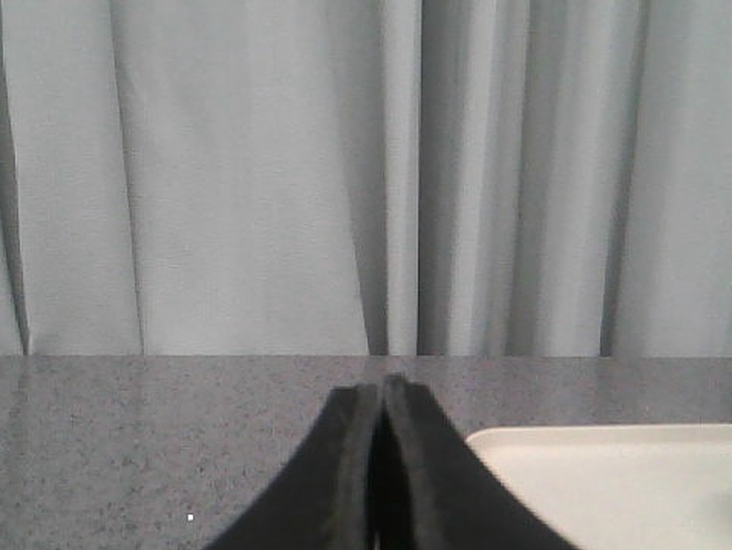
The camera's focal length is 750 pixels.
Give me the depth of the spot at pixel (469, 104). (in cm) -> 64.8 cm
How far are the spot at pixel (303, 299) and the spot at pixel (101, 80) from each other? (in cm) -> 23.5 cm
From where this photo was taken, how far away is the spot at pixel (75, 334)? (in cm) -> 62.1 cm
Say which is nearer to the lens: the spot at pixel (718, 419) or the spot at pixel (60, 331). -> the spot at pixel (718, 419)
